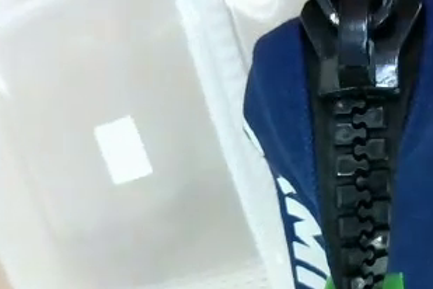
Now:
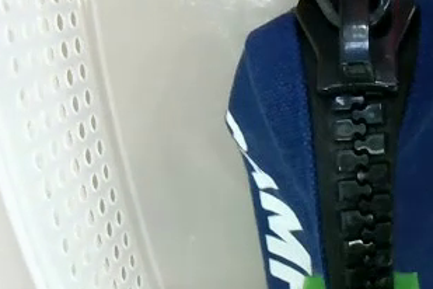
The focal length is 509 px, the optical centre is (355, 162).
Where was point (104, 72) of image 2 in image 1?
[238, 32]
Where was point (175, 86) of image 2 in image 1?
hidden
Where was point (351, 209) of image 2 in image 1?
moved
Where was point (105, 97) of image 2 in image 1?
[240, 47]
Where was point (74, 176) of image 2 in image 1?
[234, 89]
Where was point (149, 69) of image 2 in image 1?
[267, 26]
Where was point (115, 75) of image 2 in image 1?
[245, 33]
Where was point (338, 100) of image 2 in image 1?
moved
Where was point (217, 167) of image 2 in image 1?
hidden
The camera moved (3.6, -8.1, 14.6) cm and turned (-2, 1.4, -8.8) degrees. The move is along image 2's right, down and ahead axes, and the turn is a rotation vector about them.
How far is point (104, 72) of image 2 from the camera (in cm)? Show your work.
In image 1: (238, 32)
Lens distortion: too large to triangulate
Depth by eye ≈ 21.3 cm
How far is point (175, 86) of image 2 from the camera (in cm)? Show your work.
In image 1: hidden, so can't triangulate
Depth by eye ≈ 21.8 cm
